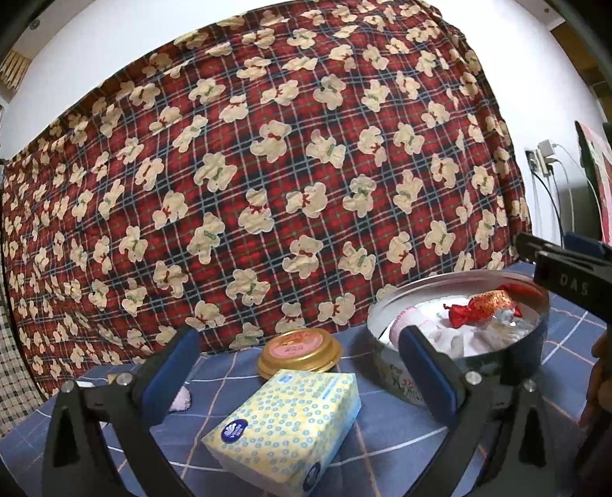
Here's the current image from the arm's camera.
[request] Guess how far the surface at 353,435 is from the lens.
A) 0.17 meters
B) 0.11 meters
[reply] A) 0.17 meters
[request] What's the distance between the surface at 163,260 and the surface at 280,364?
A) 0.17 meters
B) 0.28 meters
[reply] B) 0.28 meters
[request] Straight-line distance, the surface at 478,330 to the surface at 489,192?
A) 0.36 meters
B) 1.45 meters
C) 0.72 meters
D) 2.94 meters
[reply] A) 0.36 meters
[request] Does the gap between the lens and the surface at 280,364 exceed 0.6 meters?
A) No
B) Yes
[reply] A) No
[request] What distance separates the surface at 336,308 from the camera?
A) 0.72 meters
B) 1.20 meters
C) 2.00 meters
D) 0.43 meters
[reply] D) 0.43 meters
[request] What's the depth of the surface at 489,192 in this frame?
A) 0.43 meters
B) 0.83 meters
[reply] A) 0.43 meters
